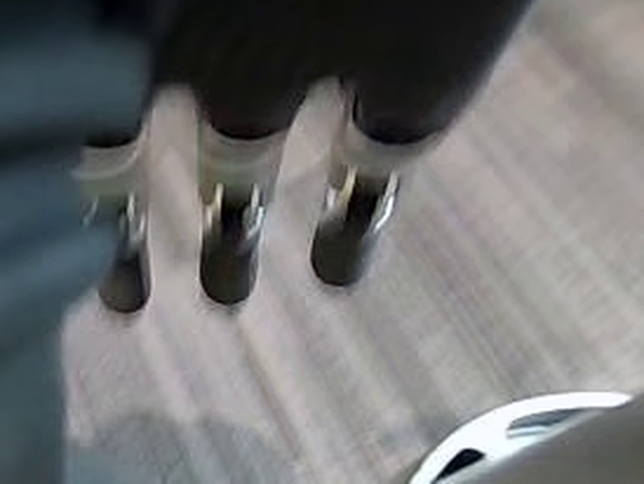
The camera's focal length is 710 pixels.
Give me the range from the camera to point (x=405, y=69). [cm] No need to be exact. Digits only.
8
How far does the camera sit from point (x=247, y=226) in cm? No need to be exact. Digits only.
16
what is distance between point (x=584, y=294) and point (x=116, y=184)
[cm] No need to be exact. Digits only.
53
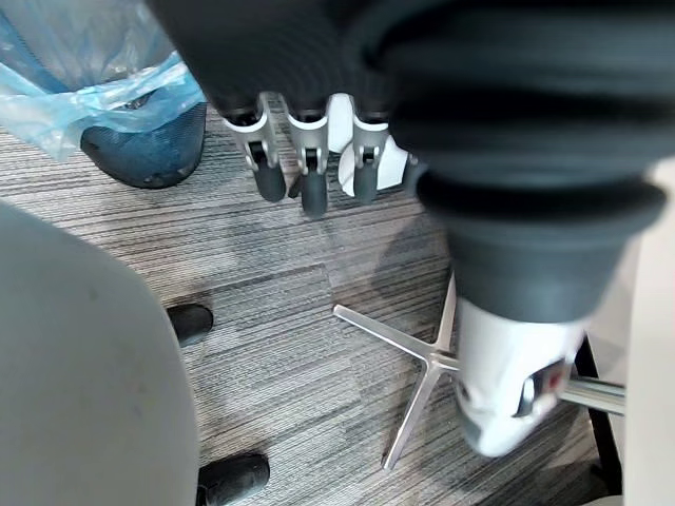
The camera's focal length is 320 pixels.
Give me the range from the camera to point (x=291, y=388). [cm] No need to be exact. Digits only.
57
How far does the camera sit from point (x=46, y=452) in cm? No need to be exact. Digits only.
9
what is distance between point (x=409, y=406) and point (x=571, y=382)
[cm] No need to be exact. Digits only.
31
